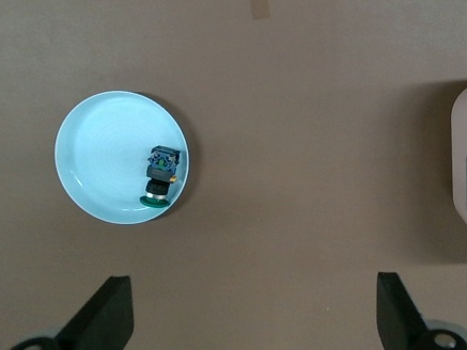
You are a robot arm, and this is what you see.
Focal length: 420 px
Please work out how wide the light blue plate @ column 107, row 137 is. A rough figure will do.
Answer: 7 in
Give me the depth of the light blue plate @ column 107, row 137. A rough figure will do.
Answer: 23 in
